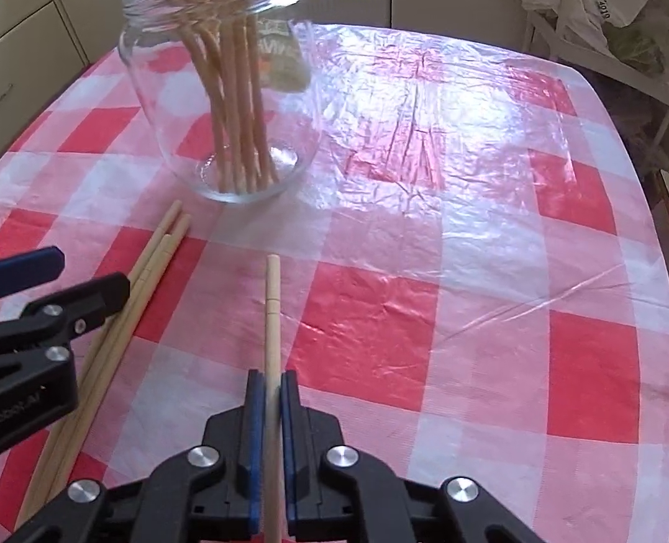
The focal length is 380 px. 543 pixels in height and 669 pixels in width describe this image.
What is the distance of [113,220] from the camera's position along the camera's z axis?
0.19 metres

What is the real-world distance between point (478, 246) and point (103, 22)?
4.618ft

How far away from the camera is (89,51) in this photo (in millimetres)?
1035

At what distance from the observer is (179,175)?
7.76 inches

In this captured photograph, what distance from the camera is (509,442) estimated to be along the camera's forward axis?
4.90 inches

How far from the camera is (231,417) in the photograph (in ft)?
0.30

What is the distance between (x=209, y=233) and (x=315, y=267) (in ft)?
0.19

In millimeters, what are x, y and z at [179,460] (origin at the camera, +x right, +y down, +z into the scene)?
(-33, 41, 71)

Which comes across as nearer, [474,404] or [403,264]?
[474,404]

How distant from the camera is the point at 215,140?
167 millimetres

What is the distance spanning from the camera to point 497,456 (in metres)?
0.12

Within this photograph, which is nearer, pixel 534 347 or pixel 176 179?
pixel 534 347

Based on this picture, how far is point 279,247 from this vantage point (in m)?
0.17

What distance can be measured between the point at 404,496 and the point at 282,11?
15.9 cm

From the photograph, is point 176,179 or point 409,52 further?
point 409,52

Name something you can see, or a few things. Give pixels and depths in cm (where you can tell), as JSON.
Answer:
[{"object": "single chopstick", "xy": [272, 309], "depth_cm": 14.0}, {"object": "white wire rack", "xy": [612, 11]}, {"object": "clear glass jar", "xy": [221, 110]}]

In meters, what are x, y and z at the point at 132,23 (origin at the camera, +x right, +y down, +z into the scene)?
(-0.073, -0.098, 0.109)

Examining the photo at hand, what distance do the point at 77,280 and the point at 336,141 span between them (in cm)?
16.4
